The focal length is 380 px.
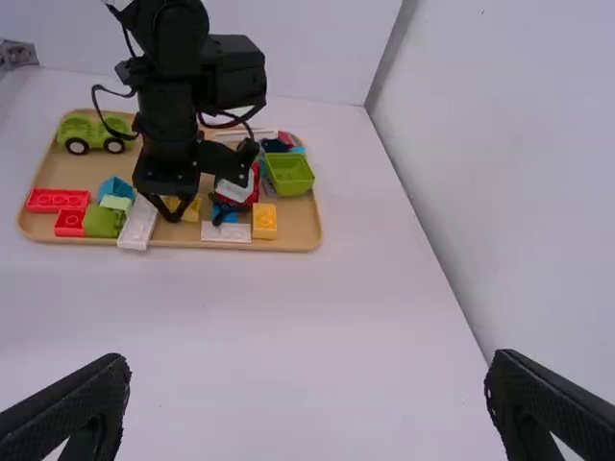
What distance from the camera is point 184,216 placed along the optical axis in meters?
0.497

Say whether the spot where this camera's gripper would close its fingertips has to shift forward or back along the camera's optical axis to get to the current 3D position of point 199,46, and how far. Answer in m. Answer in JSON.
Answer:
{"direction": "forward", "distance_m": 0.236}

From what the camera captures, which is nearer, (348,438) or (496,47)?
(348,438)

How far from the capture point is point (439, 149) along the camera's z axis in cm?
62.6

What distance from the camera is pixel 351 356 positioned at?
1.450 ft

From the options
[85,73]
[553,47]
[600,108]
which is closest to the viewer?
[600,108]

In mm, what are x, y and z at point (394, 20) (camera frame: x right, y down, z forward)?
(163, -409, 712)

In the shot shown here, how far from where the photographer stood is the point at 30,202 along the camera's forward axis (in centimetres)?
45.4

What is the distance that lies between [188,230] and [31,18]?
0.459 m

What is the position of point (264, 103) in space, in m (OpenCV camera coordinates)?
(-0.049, -0.148, 0.423)

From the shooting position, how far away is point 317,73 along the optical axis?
2.511 feet

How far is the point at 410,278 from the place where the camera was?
0.546m

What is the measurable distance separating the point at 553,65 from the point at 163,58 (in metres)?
0.422

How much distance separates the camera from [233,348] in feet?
1.359

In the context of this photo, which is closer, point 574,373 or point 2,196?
point 574,373

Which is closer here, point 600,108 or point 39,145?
point 600,108

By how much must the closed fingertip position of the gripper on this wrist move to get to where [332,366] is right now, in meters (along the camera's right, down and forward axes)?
(0.026, 0.114, 0.333)

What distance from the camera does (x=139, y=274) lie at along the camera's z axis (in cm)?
44.4

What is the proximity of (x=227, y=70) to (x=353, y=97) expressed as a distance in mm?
506

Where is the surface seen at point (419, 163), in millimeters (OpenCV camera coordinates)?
(200, -129, 680)

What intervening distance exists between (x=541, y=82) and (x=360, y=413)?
435mm

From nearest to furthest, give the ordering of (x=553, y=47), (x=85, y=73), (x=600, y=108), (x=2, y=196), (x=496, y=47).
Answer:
(x=600, y=108)
(x=553, y=47)
(x=2, y=196)
(x=496, y=47)
(x=85, y=73)

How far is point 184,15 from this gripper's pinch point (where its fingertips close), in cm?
31.4

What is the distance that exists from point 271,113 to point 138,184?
388mm

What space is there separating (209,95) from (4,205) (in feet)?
0.994

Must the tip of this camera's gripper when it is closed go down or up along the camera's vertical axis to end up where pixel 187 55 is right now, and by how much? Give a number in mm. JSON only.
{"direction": "up", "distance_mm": 195}

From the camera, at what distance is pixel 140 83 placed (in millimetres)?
351
